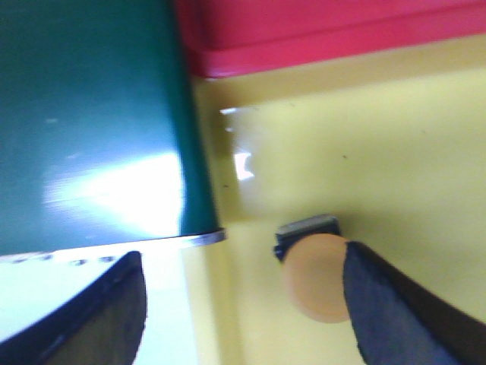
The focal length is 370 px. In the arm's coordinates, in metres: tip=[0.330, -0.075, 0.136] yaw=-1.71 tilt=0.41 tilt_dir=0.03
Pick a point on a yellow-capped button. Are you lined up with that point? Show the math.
Yellow-capped button: pixel (319, 276)
Spot straight below the gripper: (262, 231)
Error right in the image ≈ 0.027 m
Error up in the image ≈ -0.010 m
Image right, in the arm's axes = (cos(yaw), sin(yaw)) = (cos(-1.71), sin(-1.71)) = (-0.139, -0.990)
Image up, in the arm's axes = (-sin(yaw), cos(yaw)) = (0.990, -0.139)
Move = error right × image right + error up × image up = 0.027 × (-0.139, -0.990) + (-0.010) × (0.990, -0.139) = (-0.014, -0.025) m
Target = tip + move = (0.330, -0.075) + (-0.014, -0.025) = (0.316, -0.100) m
Distance to move = √((-0.014)² + (-0.025)²) = 0.029 m
Lined up (within 0.02 m)? 0.029 ≥ 0.02, so no
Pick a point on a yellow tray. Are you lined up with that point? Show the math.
Yellow tray: pixel (380, 152)
Spot straight below the gripper: (262, 231)
Error right in the image ≈ 0.074 m
Error up in the image ≈ 0.049 m
Image right, in the arm's axes = (cos(yaw), sin(yaw)) = (cos(-1.71), sin(-1.71)) = (-0.139, -0.990)
Image up, in the arm's axes = (-sin(yaw), cos(yaw)) = (0.990, -0.139)
Move = error right × image right + error up × image up = 0.074 × (-0.139, -0.990) + 0.049 × (0.990, -0.139) = (0.038, -0.080) m
Target = tip + move = (0.330, -0.075) + (0.038, -0.080) = (0.368, -0.155) m
Distance to move = √(0.038² + (-0.080)²) = 0.089 m
Lined up (within 0.02 m)? 0.089 ≥ 0.02, so no
